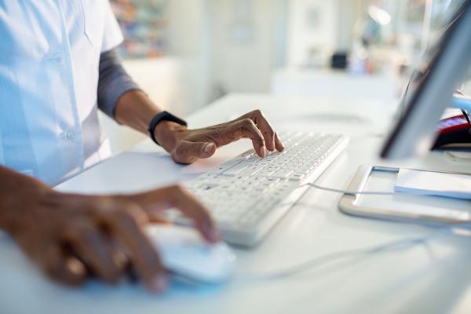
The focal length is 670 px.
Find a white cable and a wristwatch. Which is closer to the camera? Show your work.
White cable: pixel (350, 253), depth ~ 70.7 cm
Wristwatch: pixel (163, 118), depth ~ 113.5 cm
Comparison: 70.7 < 113.5
Answer: white cable
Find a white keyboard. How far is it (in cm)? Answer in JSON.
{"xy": [263, 184], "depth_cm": 81.6}
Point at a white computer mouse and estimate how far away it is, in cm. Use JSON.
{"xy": [192, 254], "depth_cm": 63.0}
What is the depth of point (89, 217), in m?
0.639
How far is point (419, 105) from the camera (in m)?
0.646
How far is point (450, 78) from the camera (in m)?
0.646
